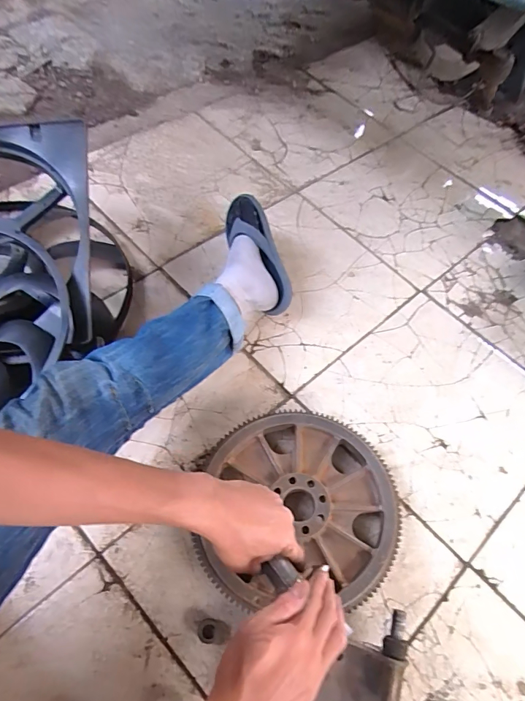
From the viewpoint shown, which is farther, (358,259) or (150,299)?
(358,259)

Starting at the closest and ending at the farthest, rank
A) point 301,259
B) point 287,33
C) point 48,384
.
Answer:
point 48,384 → point 301,259 → point 287,33

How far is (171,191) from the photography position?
1.061m

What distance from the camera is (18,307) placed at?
77.7cm

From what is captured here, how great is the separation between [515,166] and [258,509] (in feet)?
4.011

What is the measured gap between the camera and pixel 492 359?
2.729ft

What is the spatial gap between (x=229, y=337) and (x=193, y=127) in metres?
0.727

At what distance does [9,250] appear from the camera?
2.796 feet

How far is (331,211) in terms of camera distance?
1.061 metres

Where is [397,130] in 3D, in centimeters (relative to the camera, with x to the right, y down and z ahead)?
(40.1, -61.4, 126.6)

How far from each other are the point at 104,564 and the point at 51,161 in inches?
27.84

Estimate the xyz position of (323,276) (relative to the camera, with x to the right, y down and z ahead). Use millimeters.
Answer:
(143, -149, 937)

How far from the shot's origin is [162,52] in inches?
51.69

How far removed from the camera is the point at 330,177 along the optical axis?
1120mm

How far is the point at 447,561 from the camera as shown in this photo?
1.985ft

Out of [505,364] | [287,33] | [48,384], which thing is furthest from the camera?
[287,33]

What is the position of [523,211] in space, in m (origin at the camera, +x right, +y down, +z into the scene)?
(0.677, -0.340, 1.073)

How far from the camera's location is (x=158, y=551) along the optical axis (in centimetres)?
60.5

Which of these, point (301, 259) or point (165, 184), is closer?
point (301, 259)

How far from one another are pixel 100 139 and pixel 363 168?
0.682 metres

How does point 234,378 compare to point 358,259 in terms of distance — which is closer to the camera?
point 234,378

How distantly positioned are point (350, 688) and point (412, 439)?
401 mm

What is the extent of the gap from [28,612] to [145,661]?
0.584 feet
